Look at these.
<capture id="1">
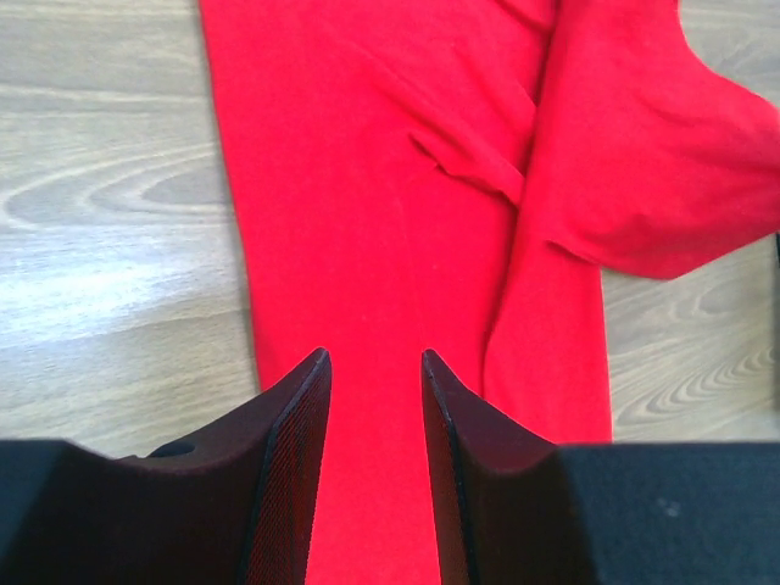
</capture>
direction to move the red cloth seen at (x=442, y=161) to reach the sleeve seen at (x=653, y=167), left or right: right
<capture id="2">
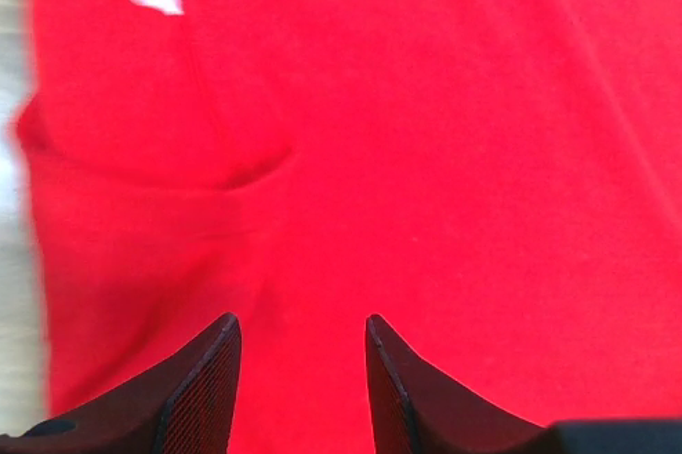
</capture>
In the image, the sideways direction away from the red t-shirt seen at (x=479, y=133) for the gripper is left.
